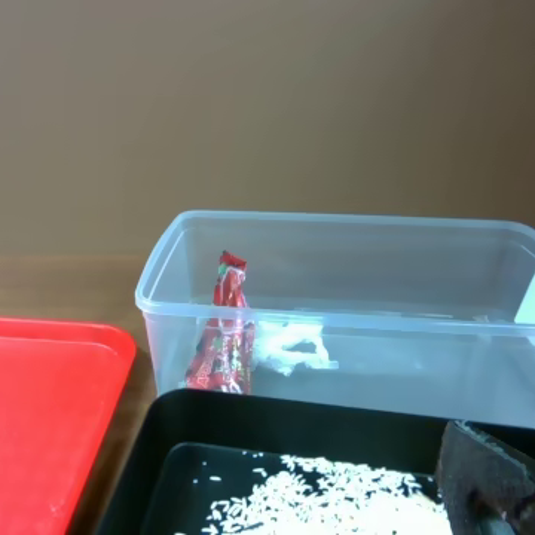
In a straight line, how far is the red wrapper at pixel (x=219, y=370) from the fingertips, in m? 0.227 meters
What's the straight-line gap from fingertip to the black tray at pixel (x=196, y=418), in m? 0.245 meters
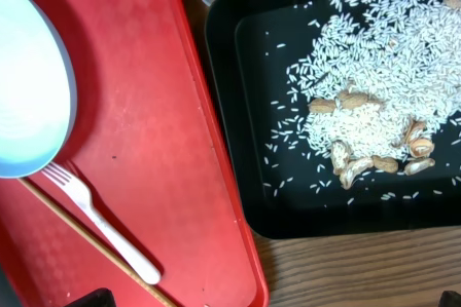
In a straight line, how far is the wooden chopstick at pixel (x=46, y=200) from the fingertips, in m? 0.345 meters
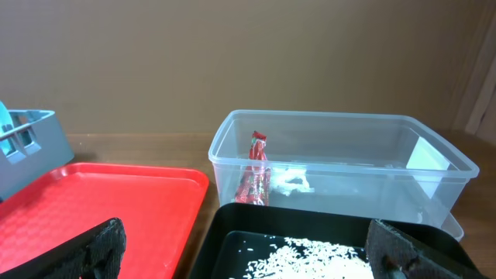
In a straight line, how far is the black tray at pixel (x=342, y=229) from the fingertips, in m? 0.253 meters
